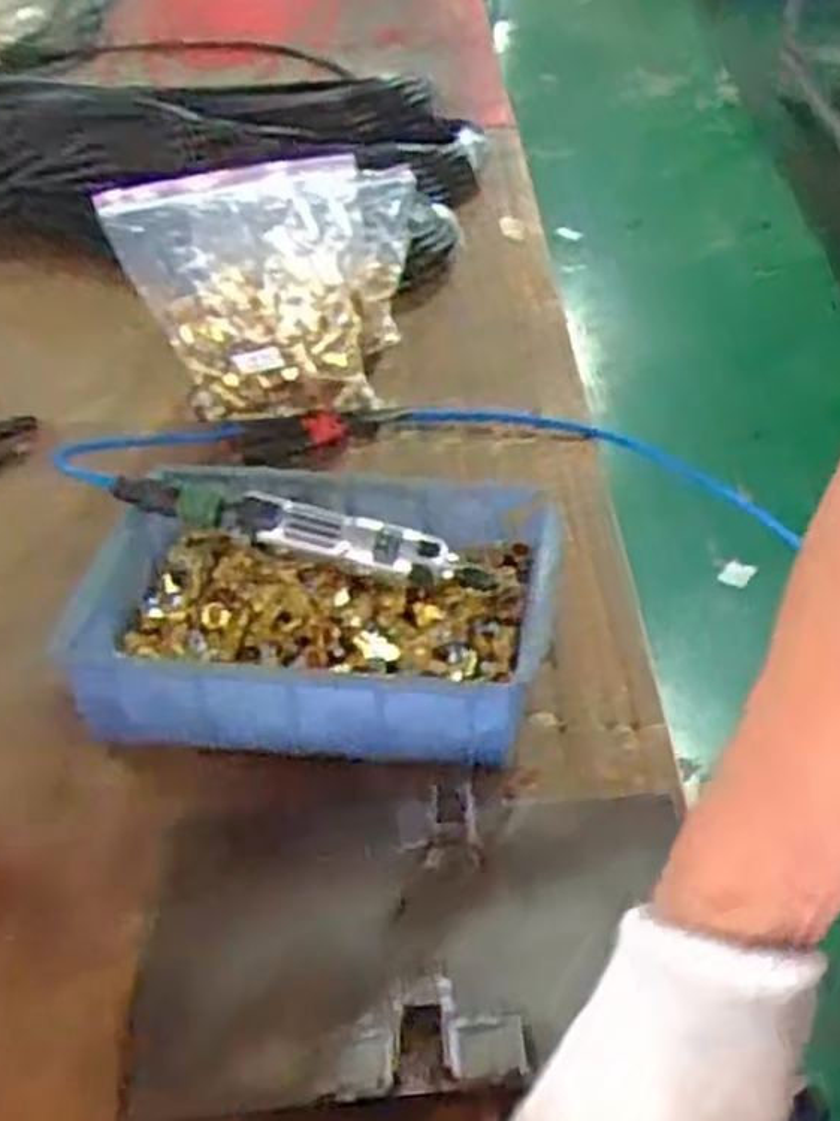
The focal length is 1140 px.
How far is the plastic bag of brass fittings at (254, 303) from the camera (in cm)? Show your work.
Opposite edges: (94, 215), (415, 215)
True size ~ 26.8 cm
Size in pixels = 415 - 94 = 321 px
Depth = focal length * true size / size in pixels = 1140 * 26.8 / 321 = 95.2 cm
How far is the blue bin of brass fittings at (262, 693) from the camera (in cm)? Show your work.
Opposite edges: (63, 610), (551, 639)
True size ~ 32.8 cm
Size in pixels = sqrt((551 - 63)**2 + (639 - 610)**2) = 489 px
Depth = focal length * true size / size in pixels = 1140 * 32.8 / 489 = 76.5 cm
